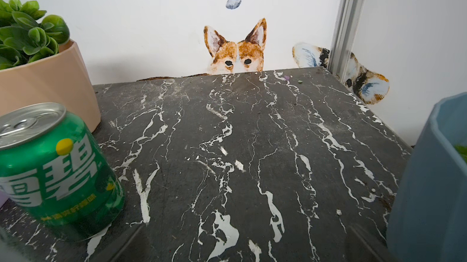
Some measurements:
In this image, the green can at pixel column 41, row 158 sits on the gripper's left.
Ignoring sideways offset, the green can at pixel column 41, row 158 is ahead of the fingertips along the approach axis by 0.05 metres.
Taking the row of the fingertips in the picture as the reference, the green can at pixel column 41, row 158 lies above it.
